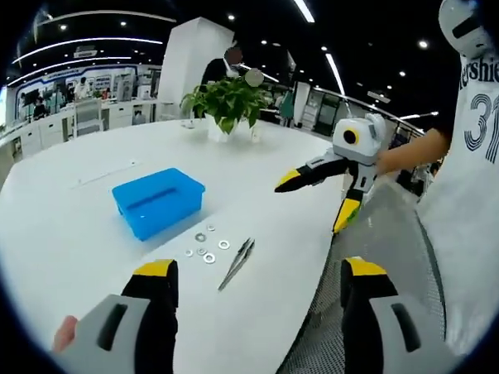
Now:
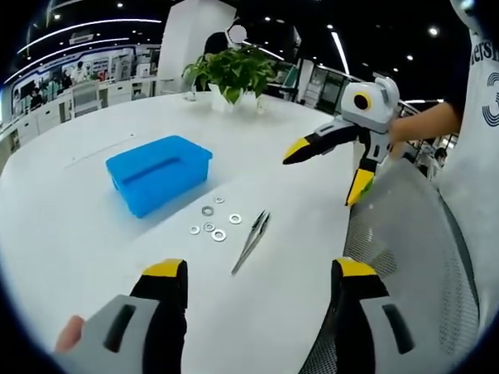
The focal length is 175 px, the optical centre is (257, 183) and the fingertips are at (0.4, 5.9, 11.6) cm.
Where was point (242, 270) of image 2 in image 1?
[227, 288]
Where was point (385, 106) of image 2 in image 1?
[372, 140]
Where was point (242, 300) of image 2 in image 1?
[227, 314]
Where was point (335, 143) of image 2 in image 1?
[325, 175]
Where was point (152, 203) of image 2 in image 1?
[153, 228]
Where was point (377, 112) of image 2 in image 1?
[365, 145]
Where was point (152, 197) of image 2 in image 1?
[153, 223]
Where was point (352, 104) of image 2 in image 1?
[342, 139]
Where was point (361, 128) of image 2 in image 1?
[349, 161]
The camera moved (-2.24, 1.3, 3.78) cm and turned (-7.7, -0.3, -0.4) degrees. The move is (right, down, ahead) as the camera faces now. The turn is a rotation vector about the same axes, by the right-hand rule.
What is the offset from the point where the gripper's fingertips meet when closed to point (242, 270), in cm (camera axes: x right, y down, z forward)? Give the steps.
In image 1: (227, 288)
Lens distortion: too large to triangulate
Depth by eye ~ 19.1 cm
Right of the camera ~ -1.8 cm
Down from the camera ~ 10.3 cm
Offset = (right, down, depth) - fingertips = (-1.8, 10.3, 19.1) - (0.4, 5.9, 11.6) = (-2.2, 4.4, 7.5) cm
If I closed now, would that point be between the fingertips? no
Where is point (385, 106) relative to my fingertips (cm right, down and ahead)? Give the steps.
In image 1: (372, 140)
Lens distortion: too large to triangulate
Depth by eye ~ 17.0 cm
Right of the camera ~ 17.2 cm
Down from the camera ~ -10.4 cm
Offset = (right, down, depth) - fingertips = (17.2, -10.4, 17.0) - (0.4, 5.9, 11.6) = (16.8, -16.3, 5.4) cm
If I closed now, would that point be between the fingertips? no
